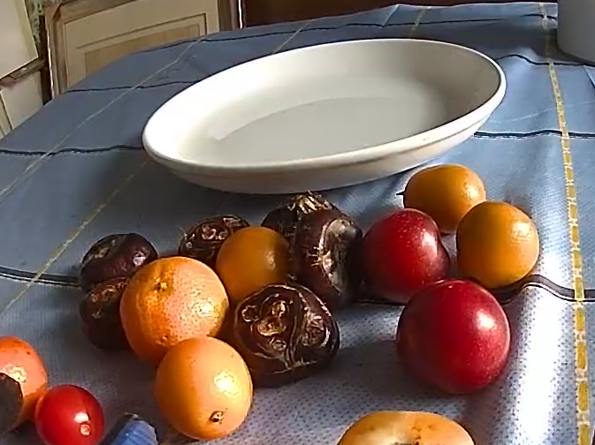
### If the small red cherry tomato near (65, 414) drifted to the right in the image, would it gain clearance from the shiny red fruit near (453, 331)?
No

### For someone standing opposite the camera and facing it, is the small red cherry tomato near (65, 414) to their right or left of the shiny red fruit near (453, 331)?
Right

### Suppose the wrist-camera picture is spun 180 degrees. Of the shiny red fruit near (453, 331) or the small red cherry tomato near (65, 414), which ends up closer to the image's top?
The small red cherry tomato

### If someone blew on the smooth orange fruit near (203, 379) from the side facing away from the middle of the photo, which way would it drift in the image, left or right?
Right

